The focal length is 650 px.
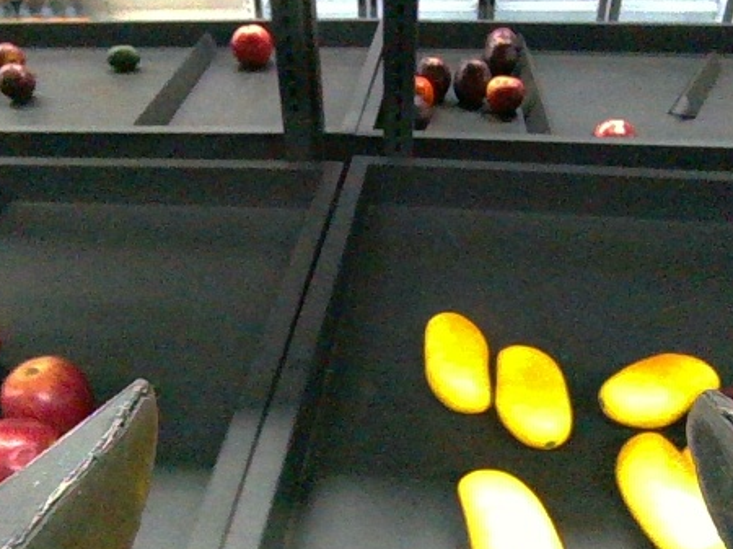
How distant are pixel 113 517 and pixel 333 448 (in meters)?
0.523

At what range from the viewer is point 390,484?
559 millimetres

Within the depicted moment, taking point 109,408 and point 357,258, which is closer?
point 109,408

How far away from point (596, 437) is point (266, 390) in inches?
11.88

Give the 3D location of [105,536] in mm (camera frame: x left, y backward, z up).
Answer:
(34, -83, -34)

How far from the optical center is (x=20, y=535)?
0.223 ft

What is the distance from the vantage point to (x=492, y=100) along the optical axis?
114.9 cm

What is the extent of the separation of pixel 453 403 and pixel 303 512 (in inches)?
6.71

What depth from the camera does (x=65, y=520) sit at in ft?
0.245

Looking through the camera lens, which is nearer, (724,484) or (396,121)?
(724,484)

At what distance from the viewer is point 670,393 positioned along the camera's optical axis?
22.84 inches

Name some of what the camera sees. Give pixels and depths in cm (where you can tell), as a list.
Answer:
- avocado (126, 59)
- mango (513, 540): 46.5 cm

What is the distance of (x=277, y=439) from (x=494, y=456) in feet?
0.649

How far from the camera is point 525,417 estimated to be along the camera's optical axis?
574 mm

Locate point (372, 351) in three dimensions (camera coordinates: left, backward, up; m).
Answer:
(-0.006, -0.694, -0.081)

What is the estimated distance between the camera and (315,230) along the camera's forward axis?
2.532 ft

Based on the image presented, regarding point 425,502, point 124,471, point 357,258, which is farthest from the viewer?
point 357,258

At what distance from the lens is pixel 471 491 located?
508 millimetres
